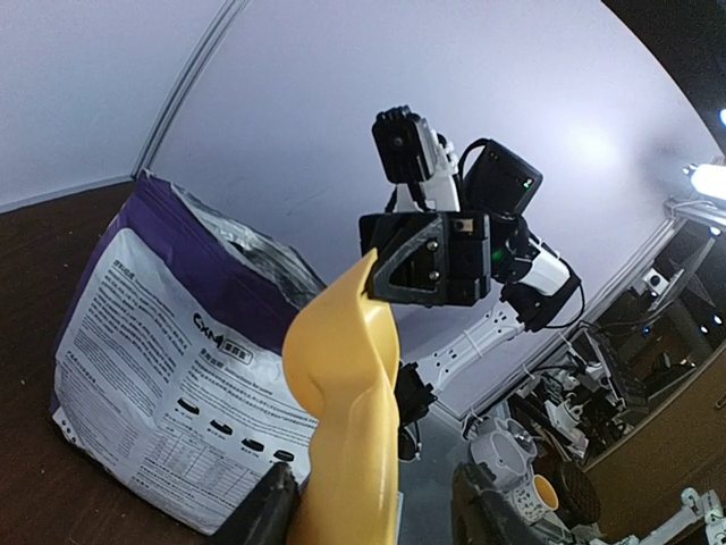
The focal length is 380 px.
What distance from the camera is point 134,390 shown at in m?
0.251

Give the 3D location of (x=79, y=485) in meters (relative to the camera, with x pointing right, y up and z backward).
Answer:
(-0.310, -0.212, -0.283)

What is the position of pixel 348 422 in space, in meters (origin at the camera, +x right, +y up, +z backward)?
(-0.006, -0.036, -0.096)

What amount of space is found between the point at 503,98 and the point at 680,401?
283.0 cm

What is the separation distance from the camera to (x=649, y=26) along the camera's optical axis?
142.1 centimetres

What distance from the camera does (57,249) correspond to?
47.1 cm

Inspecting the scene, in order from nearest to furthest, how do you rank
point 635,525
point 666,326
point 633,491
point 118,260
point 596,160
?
point 118,260, point 596,160, point 635,525, point 633,491, point 666,326

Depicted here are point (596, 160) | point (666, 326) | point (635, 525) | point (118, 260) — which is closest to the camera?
point (118, 260)

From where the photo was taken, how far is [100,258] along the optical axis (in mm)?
239

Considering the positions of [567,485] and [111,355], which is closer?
[111,355]

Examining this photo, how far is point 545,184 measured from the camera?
0.692 metres

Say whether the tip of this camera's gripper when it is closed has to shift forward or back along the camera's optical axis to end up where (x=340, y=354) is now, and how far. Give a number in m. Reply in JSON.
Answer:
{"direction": "forward", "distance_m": 0.028}

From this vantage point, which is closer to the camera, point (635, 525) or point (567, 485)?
point (567, 485)

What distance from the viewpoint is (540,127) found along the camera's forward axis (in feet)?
2.152

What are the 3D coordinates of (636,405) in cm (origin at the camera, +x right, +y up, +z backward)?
(54.4, -25.0, -63.1)

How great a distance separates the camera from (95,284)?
9.48 inches

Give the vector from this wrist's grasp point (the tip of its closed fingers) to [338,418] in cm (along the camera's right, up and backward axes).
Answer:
(-1.1, 1.6, -0.8)

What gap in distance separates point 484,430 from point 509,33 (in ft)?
2.979

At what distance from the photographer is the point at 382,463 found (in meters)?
0.082

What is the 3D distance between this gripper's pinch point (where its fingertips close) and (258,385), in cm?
17.9

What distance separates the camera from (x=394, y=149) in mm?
257

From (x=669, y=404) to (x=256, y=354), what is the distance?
3.158 metres

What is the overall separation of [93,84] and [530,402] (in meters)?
1.550

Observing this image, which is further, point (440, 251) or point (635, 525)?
point (635, 525)

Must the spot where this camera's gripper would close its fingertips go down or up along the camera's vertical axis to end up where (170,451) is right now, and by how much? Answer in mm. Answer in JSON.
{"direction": "down", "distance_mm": 83}

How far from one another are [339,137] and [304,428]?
0.601 m

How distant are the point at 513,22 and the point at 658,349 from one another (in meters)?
4.052
